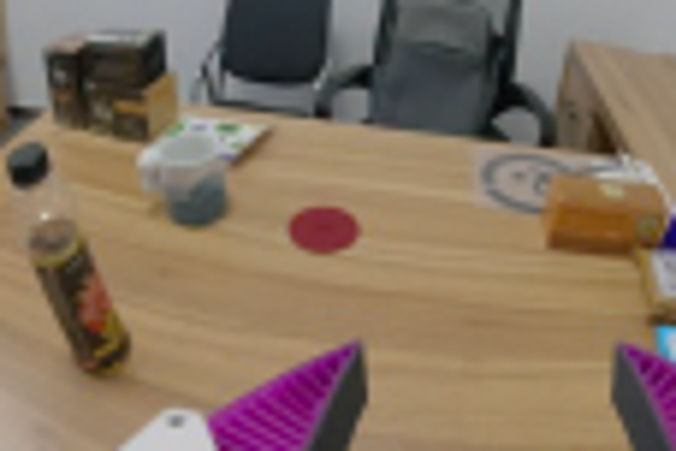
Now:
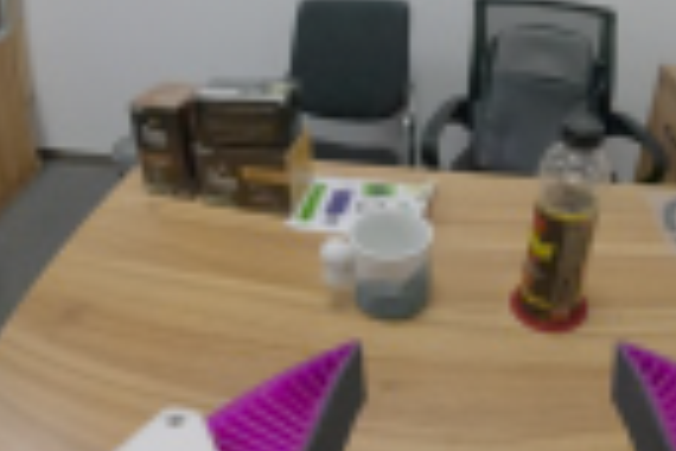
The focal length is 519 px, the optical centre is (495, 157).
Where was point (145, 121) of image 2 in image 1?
[53, 63]
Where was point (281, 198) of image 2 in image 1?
[142, 128]
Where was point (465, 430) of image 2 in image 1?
[205, 315]
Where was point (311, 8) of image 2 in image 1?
out of view
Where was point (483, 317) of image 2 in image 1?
[262, 232]
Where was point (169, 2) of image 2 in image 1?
out of view
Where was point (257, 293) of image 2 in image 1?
[103, 199]
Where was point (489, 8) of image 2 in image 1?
out of view
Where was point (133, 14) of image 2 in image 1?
out of view
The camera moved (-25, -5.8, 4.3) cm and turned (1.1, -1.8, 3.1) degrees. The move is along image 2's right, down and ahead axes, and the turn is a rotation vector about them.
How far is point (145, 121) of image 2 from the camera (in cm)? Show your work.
Same point in image 1: (53, 63)
Lens distortion: too large to triangulate
Estimated depth ≈ 61.2 cm
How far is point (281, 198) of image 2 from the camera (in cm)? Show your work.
Same point in image 1: (142, 128)
Lens distortion: too large to triangulate
Estimated depth ≈ 66.2 cm
